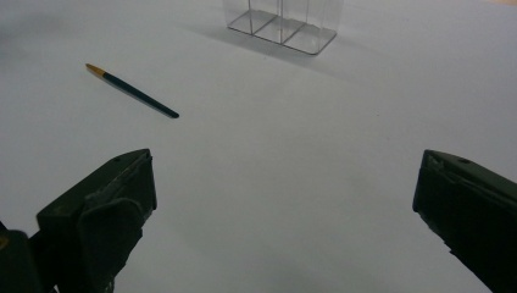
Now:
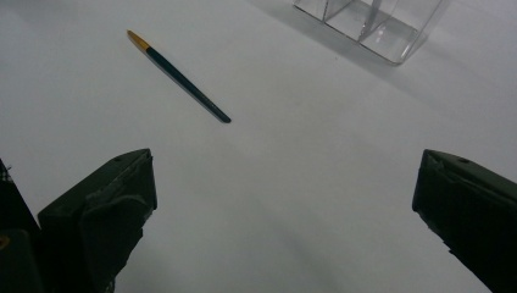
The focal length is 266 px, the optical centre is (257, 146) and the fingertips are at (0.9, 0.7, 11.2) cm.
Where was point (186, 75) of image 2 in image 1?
[140, 89]
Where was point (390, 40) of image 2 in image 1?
[307, 39]
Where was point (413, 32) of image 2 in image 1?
[325, 31]
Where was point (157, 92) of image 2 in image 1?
[114, 105]
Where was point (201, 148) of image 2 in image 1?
[154, 140]
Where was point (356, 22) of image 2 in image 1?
[279, 31]
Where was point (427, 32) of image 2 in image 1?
[335, 29]
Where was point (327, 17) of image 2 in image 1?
[255, 31]
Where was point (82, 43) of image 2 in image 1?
[45, 79]
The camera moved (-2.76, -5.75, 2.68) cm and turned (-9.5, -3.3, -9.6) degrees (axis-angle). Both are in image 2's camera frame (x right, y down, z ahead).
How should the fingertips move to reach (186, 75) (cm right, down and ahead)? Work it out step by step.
Same point in image 1: (140, 89)
Lens distortion: small
With the camera's turn undone = (140, 89) rotated by (9.5, 3.3, 9.6) degrees = (167, 24)
Shift in y = 24 - 75 = -51 px
Pixels from centre = 24 - 146 = -122 px
Depth = (focal length * move down - pixels from centre * move ahead) / shift = (266 * (-5.75) - (-122) * 2.68) / (-51) = (-1529.5 - (-326.96)) / (-51) = -1202.54 / (-51) = 23.6 cm
Right of the camera = (x - centre x) * depth / focal length = (186 - 257) * 23.6 / 266 = -6.3 cm
Down from the camera = (y - centre y) * depth / focal length = (75 - 146) * 23.6 / 266 = -6.3 cm
From the fingertips = (right, down, depth) - fingertips = (-6.3, -6.3, 23.6) - (0.9, 0.7, 11.2) = (-7.2, -7.0, 12.4) cm
Would the fingertips close on that exact spot? no
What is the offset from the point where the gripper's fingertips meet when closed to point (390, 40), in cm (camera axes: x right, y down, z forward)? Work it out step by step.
Same point in image 1: (307, 39)
Lens distortion: small
With the camera's turn undone = (307, 39) rotated by (9.5, 3.3, 9.6) degrees = (351, -6)
Shift in y = -6 - 40 = -46 px
Pixels from centre = -6 - 146 = -152 px
Depth = (focal length * move down - pixels from centre * move ahead) / shift = (266 * (-5.75) - (-152) * 2.68) / (-46) = (-1529.5 - (-407.36)) / (-46) = -1122.14 / (-46) = 24.4 cm
Right of the camera ≈ 12.4 cm
Down from the camera ≈ -9.7 cm
From the fingertips = (right, down, depth) - fingertips = (12.4, -9.7, 24.4) - (0.9, 0.7, 11.2) = (11.5, -10.4, 13.2) cm
Would the fingertips close on that exact spot? no
